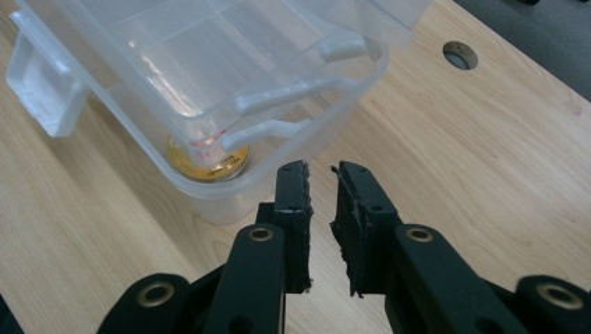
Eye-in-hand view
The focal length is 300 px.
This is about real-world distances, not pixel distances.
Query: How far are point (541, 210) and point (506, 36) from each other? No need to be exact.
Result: From point (541, 210) to point (506, 36) it is 142 centimeters.
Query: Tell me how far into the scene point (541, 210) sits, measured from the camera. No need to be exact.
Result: The range from the camera to point (541, 210) is 31 centimeters.
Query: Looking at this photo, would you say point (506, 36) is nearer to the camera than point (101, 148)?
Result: no
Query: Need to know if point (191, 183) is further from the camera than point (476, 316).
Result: yes
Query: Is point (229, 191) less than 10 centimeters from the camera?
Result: no
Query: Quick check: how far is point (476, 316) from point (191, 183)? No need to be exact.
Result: The actual distance between point (476, 316) and point (191, 183) is close to 15 centimeters.
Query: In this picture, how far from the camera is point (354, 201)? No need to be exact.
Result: Point (354, 201) lies at roughly 9 centimeters from the camera.
